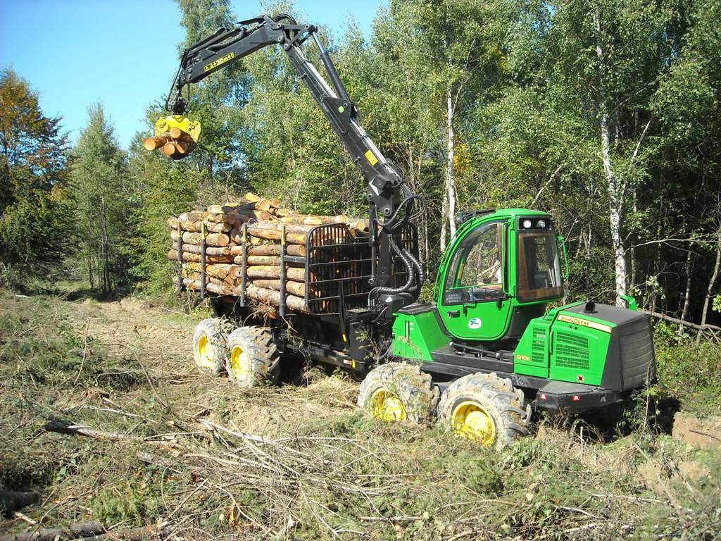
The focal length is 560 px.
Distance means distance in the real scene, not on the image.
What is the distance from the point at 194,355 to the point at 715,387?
8.03 m

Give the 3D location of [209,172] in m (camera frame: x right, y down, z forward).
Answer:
(-5.91, -3.81, 22.05)

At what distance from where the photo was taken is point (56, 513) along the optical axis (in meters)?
4.52

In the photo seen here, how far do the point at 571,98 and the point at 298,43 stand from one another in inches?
282

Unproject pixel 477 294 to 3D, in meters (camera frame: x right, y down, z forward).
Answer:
(1.31, 0.27, 6.36)

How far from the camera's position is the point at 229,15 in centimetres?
3048

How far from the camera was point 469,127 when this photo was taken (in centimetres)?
1802

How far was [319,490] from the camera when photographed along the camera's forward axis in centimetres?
459

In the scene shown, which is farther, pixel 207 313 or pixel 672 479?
pixel 207 313

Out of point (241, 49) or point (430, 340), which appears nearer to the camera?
point (430, 340)

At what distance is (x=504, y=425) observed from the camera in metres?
5.46

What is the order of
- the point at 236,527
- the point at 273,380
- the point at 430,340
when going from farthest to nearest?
1. the point at 273,380
2. the point at 430,340
3. the point at 236,527

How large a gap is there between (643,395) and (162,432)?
4.97 m

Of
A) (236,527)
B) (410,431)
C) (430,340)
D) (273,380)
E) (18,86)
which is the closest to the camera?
(236,527)

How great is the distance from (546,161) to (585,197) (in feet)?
4.30

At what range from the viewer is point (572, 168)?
1244cm

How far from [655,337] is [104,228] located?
2466 centimetres

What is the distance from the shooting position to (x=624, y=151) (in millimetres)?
12438

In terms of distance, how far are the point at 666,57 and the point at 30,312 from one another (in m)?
14.5

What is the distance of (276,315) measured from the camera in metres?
8.27

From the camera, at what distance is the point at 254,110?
2455 cm

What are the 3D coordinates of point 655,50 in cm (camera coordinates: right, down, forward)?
(623, -465, 1191)

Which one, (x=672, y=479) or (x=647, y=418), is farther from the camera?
(x=647, y=418)
